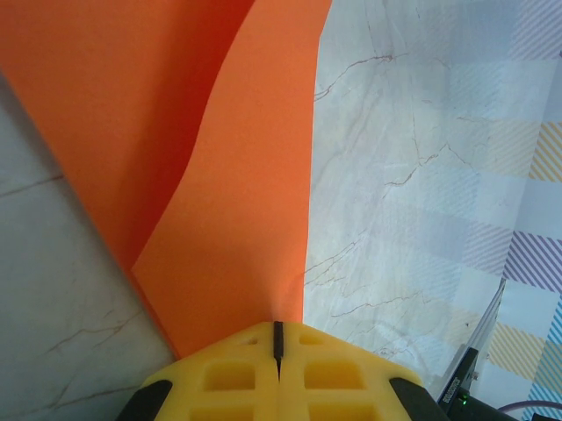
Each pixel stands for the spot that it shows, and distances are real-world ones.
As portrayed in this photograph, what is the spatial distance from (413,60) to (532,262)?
1.945 ft

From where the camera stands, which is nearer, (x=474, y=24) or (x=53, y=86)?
(x=53, y=86)

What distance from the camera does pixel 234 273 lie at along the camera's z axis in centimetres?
7.5

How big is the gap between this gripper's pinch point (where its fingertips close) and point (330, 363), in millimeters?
25

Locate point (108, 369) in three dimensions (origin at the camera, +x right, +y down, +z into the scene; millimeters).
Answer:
(-30, 28, 61)

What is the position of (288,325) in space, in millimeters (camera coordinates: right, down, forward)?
(3, 28, 86)

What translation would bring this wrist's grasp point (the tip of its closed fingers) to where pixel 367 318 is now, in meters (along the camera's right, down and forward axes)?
(0.039, 0.011, 0.055)

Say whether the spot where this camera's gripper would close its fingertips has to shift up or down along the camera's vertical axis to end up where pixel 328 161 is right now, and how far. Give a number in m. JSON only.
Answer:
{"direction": "up", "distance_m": 0.049}

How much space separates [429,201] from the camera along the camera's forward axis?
0.572 ft

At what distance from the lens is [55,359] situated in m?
0.05

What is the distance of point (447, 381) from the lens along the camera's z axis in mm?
360

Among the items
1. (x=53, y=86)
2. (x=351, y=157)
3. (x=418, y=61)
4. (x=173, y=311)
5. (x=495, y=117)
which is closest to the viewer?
(x=53, y=86)

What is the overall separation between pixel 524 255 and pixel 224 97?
666 millimetres

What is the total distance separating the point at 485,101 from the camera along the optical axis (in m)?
0.21

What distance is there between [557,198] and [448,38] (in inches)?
20.82

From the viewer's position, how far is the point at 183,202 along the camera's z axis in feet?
0.20

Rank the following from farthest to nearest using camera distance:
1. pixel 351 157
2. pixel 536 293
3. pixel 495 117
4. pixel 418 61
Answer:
pixel 536 293, pixel 495 117, pixel 418 61, pixel 351 157

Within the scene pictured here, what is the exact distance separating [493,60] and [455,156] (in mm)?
69

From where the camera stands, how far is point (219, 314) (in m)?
0.07

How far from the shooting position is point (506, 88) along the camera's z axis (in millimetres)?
249

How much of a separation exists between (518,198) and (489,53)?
342 millimetres

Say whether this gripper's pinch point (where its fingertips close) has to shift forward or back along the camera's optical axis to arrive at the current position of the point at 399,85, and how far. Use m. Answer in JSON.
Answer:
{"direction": "forward", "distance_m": 0.027}

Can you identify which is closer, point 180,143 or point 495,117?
point 180,143

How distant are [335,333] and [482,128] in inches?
7.08

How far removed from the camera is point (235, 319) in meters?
0.08

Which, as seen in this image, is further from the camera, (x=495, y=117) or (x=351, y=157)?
(x=495, y=117)

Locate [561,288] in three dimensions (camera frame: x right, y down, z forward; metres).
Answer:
(0.456, 0.122, 0.544)
